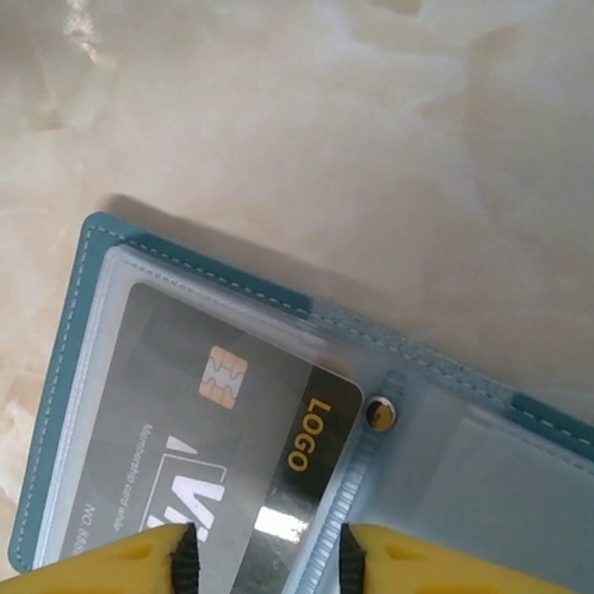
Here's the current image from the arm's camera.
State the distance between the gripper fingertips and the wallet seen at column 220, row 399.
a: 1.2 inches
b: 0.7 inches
a
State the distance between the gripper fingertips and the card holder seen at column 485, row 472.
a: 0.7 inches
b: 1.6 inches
b
